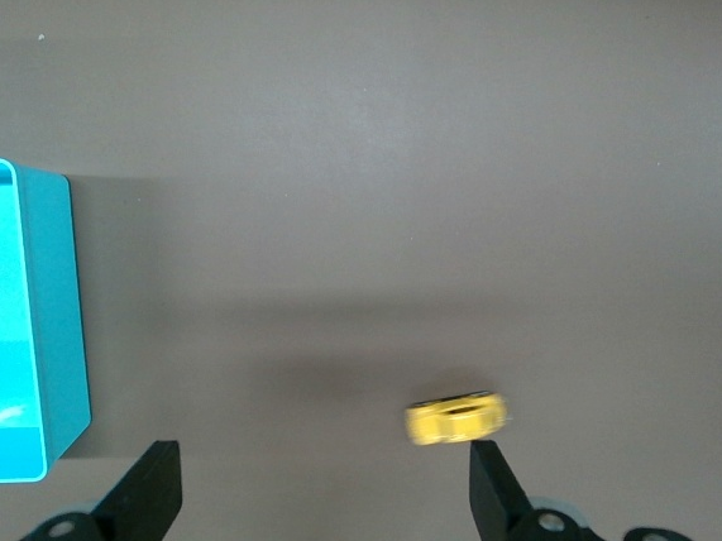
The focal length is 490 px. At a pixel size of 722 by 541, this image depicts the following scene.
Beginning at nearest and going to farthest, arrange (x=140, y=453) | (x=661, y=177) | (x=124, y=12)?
(x=124, y=12)
(x=661, y=177)
(x=140, y=453)

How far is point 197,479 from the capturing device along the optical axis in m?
0.606

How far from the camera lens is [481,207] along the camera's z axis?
0.557 meters

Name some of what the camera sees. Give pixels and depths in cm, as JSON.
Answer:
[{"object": "open blue bin", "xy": [52, 335], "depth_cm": 50.4}]

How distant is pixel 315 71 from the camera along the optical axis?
531 mm

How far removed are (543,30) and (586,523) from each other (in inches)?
23.46

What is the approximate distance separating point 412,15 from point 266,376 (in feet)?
1.444

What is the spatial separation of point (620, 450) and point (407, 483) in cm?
26.6

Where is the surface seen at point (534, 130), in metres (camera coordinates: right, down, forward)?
(0.193, -0.156, 0.544)

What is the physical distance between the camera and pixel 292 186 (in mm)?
551

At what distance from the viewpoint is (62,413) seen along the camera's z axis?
0.522 meters

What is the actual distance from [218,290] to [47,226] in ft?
0.608

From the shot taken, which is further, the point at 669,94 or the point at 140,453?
the point at 140,453

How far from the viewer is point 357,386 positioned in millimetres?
589

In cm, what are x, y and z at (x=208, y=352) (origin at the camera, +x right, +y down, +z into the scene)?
(-18.2, 9.7, 58.0)

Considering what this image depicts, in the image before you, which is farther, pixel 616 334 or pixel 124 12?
pixel 616 334

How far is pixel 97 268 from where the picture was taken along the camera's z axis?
56.3cm

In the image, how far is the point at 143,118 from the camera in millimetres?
537
